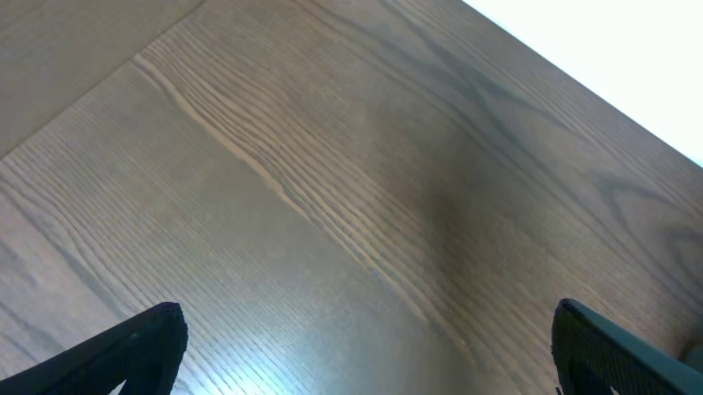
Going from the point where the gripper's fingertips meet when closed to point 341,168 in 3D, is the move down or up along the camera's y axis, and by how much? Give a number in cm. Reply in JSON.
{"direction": "up", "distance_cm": 6.7}

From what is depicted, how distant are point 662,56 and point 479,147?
20.1 cm

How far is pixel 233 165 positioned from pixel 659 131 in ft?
1.650

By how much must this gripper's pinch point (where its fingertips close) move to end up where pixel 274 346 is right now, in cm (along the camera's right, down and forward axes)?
(-7.6, 11.0, 24.8)

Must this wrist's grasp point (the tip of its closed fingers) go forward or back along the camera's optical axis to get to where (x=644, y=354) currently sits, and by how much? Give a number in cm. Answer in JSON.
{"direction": "back", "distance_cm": 3.1}

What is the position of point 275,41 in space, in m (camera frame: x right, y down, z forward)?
(-0.097, -0.194, 0.439)

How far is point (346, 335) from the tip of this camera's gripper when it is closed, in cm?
27.4

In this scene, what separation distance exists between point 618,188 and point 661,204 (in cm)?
5.1

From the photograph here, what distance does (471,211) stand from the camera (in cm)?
39.1

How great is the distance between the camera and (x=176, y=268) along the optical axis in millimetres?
359

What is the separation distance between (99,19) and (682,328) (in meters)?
0.685

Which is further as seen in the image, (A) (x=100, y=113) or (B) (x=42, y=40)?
(A) (x=100, y=113)

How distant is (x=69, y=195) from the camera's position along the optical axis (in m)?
0.374

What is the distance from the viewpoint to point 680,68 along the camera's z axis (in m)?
0.363

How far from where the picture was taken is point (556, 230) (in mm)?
390

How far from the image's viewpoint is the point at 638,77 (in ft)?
1.299

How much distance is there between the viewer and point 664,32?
0.350m

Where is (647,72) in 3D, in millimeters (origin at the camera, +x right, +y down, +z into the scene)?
(321, -137, 386)

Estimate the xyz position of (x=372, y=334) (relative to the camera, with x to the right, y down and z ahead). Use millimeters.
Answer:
(19, 134, 351)

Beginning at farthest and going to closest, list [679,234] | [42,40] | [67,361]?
[679,234] → [42,40] → [67,361]

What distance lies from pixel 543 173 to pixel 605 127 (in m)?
0.108

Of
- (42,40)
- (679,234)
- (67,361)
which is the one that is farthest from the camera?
(679,234)

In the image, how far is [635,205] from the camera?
1.321 feet

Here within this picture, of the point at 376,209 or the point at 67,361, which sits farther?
the point at 376,209

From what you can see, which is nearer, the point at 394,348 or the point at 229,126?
the point at 394,348

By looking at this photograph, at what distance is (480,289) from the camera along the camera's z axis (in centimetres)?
36.8

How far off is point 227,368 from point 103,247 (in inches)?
6.98
